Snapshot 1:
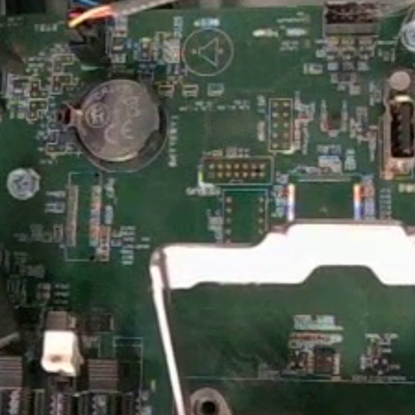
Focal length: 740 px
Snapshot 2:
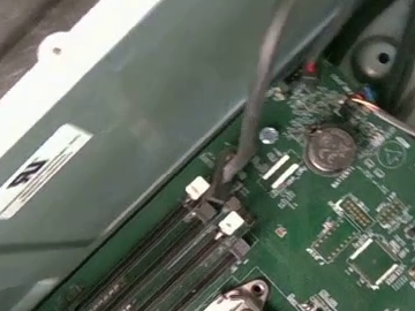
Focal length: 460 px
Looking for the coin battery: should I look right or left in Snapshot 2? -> Right
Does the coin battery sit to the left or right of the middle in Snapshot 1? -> Left
